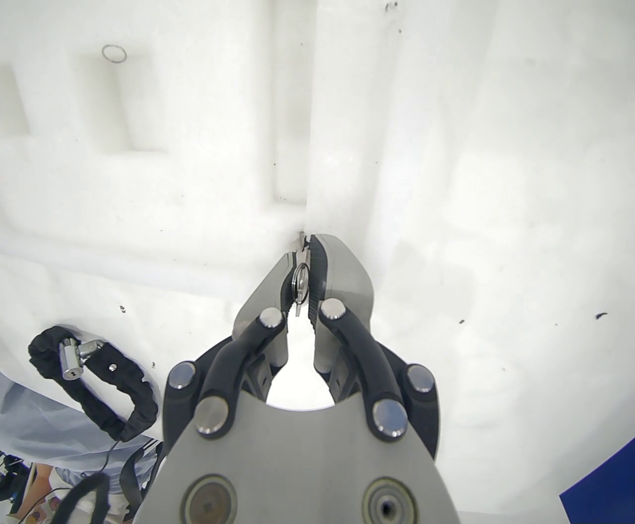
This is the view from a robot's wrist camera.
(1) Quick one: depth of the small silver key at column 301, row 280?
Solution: The depth is 11.0 cm.
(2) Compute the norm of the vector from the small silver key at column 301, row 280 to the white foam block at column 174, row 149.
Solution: About 9.7 cm, straight-line.
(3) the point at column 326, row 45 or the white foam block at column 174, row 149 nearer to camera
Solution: It looks like the point at column 326, row 45 is nearer.
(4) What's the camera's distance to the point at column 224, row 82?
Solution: 10.5 cm.
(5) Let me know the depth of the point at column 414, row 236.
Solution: Maybe 14.8 cm.
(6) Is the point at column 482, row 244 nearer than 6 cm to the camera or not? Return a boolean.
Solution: false
